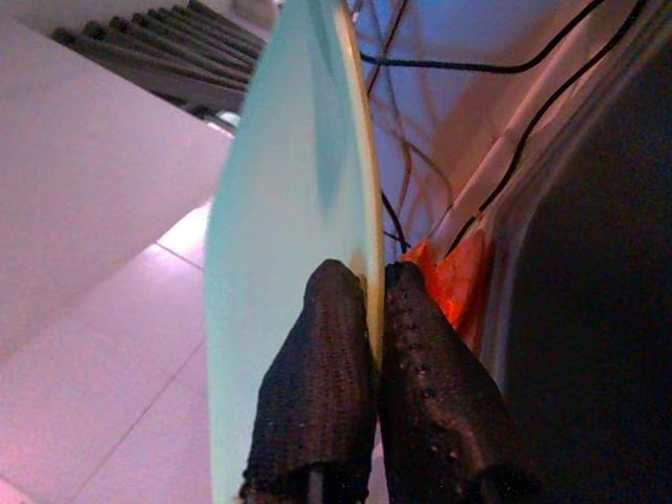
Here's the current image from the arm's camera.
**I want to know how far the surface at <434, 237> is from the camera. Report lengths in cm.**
about 57.6 cm

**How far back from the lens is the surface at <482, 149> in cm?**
about 49.6 cm

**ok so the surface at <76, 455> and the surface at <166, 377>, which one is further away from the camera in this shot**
the surface at <166, 377>

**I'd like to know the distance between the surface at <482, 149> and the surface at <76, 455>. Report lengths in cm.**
about 86.2 cm

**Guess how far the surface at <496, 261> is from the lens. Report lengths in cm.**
about 37.9 cm

